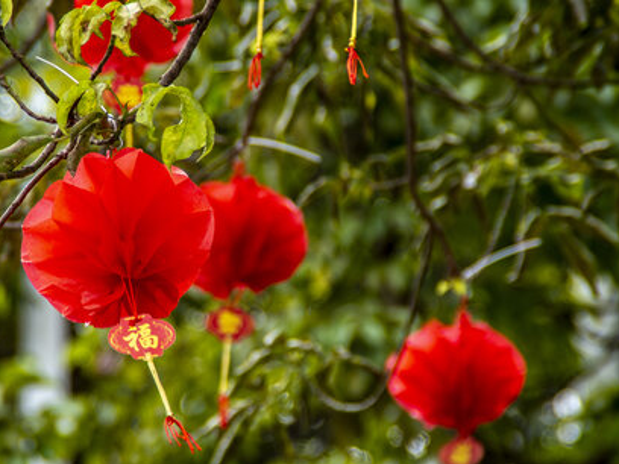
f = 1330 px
Find the real distance, not the image one, between the large red lantern located at 122,252 and the yellow cord located at 158,384.
(a) 8 cm
(b) 3 cm
(c) 5 cm
(d) 14 cm
d
Tell me the distance from the viewpoint to the yellow hanging string located at 225,382.
(a) 628 cm
(b) 339 cm
(c) 183 cm
(d) 1166 cm
c
For my lab report, what is the width of the large red lantern located at 122,252?
(a) 20 cm
(b) 11 cm
(c) 37 cm
a
Is the large red lantern located at 122,252 bigger than the yellow cord located at 158,384, or the other way around?
(a) the large red lantern
(b) the yellow cord
a
